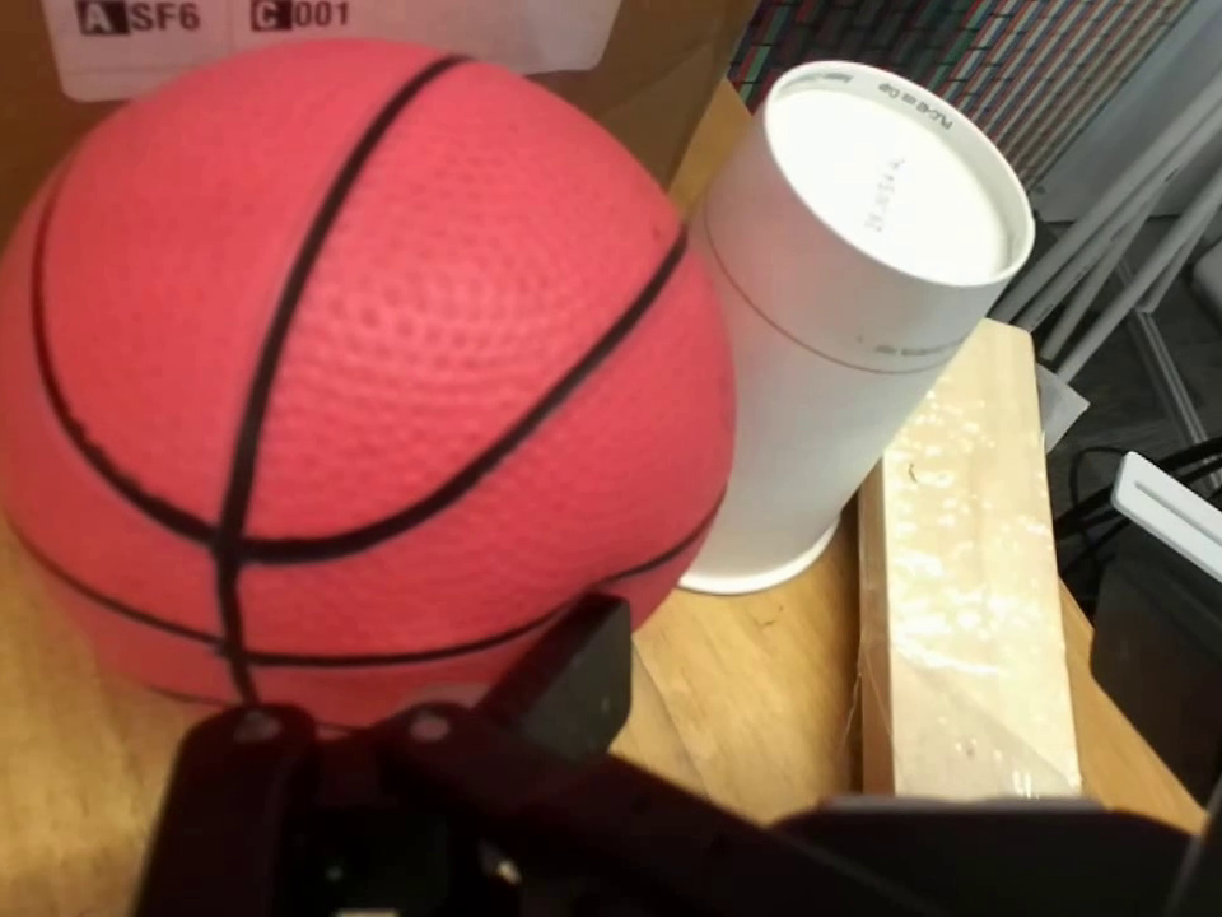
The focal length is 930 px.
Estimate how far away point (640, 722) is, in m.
0.220
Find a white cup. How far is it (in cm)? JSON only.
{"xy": [859, 233], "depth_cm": 16.9}
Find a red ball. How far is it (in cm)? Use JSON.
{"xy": [357, 364], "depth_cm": 11.0}
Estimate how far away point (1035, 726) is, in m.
0.231
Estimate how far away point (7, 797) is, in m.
0.170
